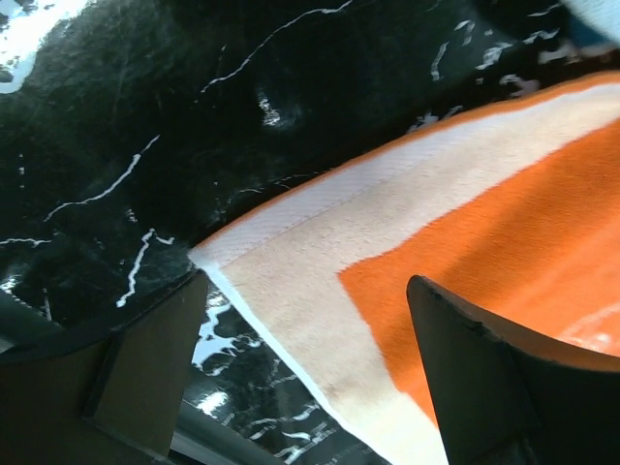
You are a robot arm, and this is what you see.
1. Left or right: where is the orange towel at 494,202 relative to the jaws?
right
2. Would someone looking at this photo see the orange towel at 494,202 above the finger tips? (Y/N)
Y
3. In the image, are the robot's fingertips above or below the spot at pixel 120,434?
above
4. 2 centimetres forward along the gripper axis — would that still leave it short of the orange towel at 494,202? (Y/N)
Y
